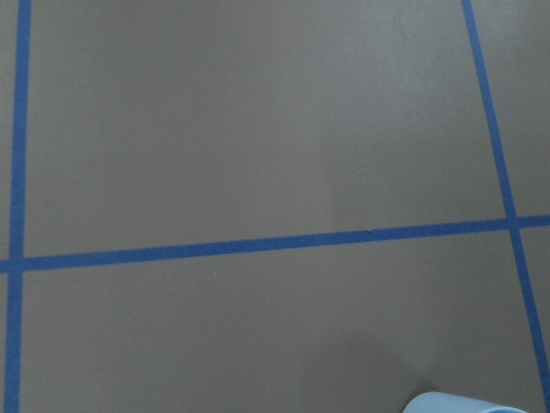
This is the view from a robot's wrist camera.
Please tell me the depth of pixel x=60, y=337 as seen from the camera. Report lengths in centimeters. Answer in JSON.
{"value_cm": 28.7}

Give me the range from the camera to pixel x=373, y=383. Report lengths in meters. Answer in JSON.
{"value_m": 0.312}

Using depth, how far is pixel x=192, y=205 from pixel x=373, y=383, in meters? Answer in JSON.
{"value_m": 0.199}

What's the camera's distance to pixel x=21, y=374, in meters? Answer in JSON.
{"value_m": 0.279}

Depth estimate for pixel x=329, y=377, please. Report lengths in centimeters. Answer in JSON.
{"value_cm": 30.8}

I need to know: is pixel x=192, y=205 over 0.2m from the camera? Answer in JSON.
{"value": true}

